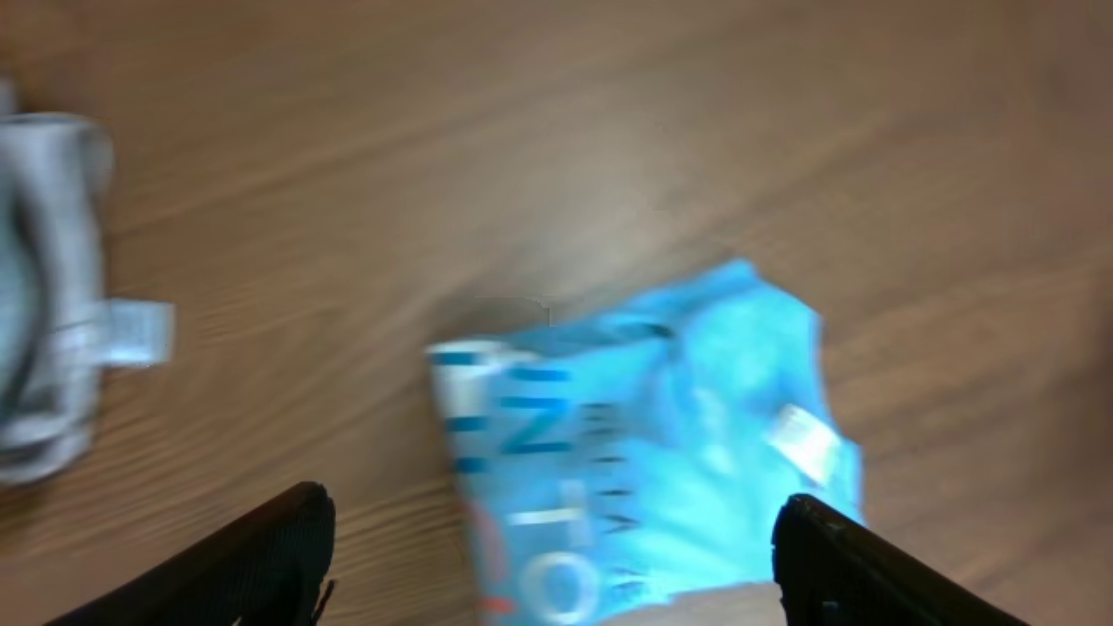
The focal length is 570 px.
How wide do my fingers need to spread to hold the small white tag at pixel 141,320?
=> The small white tag at pixel 141,320 measures 1.4 in across.
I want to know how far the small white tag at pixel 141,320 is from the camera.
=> In camera coordinates, the small white tag at pixel 141,320 has a depth of 13.3 in.
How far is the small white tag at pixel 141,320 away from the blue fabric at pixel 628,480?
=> The vector from the small white tag at pixel 141,320 to the blue fabric at pixel 628,480 has a length of 11.9 in.
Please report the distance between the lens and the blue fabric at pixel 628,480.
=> The camera is separated from the blue fabric at pixel 628,480 by 11.3 in.
